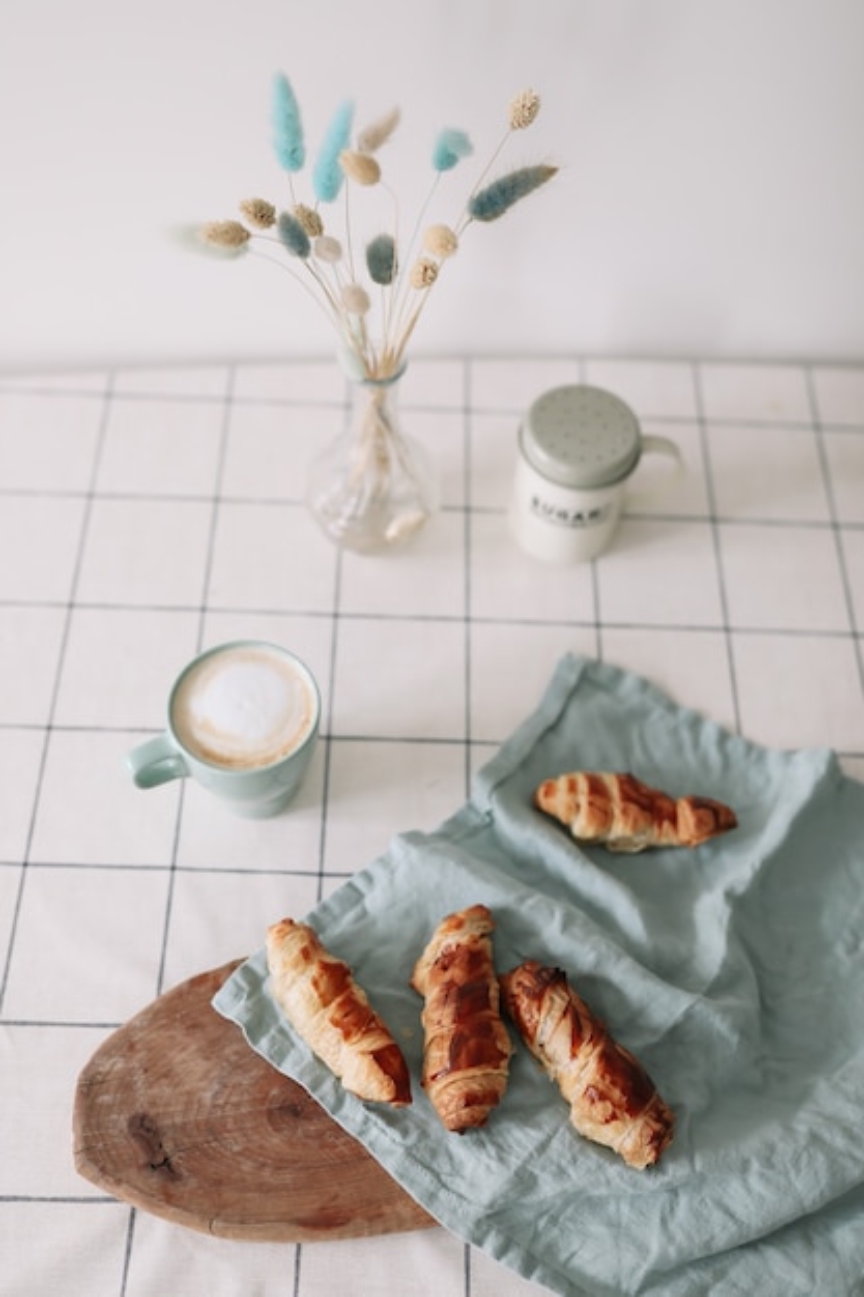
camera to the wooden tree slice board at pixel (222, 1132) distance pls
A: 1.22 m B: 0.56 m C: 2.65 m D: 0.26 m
A
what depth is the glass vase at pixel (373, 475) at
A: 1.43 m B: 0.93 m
A
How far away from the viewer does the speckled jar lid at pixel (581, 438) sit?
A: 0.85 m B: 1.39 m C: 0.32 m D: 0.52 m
B
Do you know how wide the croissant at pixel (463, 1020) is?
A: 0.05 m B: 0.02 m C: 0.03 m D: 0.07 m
A
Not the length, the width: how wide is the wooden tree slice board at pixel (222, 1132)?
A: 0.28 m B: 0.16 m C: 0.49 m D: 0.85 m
B
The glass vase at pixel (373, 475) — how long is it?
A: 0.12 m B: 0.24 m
A
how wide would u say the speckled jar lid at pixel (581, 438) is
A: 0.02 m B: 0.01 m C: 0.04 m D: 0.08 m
D
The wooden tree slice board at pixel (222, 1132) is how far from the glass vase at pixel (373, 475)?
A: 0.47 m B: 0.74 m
A
